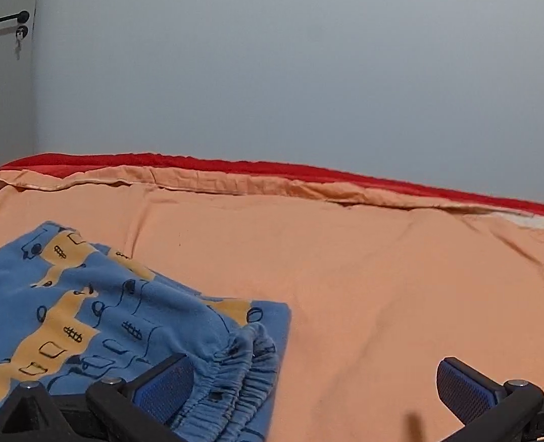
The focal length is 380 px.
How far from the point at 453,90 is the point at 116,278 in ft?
4.564

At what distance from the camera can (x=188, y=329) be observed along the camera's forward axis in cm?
17.2

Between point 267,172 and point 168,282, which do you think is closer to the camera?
point 168,282

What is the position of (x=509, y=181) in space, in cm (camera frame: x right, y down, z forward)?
(98.5, -19.6, 134.5)

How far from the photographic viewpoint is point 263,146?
1.368 m

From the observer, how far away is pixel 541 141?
126.6 cm

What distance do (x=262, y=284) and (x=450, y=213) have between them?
30.1 centimetres

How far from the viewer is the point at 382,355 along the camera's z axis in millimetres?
200

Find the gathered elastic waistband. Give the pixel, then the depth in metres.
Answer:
[235, 376], 0.156 metres

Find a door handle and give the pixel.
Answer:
(19, 17)

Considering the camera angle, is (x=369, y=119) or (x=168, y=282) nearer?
(x=168, y=282)

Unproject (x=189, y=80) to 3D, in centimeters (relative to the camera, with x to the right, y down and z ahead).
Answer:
(-30.6, -51.8, 128.5)

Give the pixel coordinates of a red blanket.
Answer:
(260, 169)

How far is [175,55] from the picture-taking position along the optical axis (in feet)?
4.109

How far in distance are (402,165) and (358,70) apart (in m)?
0.398

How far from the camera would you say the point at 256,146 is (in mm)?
1367

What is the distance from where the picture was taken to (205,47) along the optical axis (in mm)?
1239

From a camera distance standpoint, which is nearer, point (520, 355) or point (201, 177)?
point (520, 355)

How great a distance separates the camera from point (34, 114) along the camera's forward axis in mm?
1335

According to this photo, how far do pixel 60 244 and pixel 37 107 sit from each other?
1479 mm
